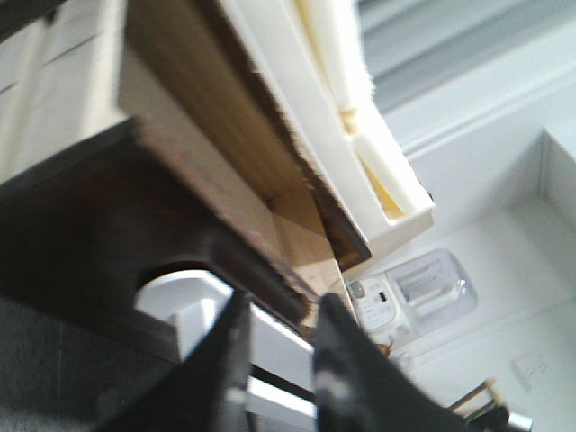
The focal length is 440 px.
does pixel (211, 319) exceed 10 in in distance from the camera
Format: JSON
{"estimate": false}
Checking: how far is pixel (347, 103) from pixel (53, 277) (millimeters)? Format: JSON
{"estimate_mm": 214}
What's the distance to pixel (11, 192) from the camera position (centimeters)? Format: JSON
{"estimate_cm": 10.7}
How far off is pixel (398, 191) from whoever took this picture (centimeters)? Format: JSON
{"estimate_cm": 38.2}
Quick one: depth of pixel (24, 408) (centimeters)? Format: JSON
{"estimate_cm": 24.9}
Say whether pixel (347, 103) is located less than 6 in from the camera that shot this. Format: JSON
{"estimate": false}
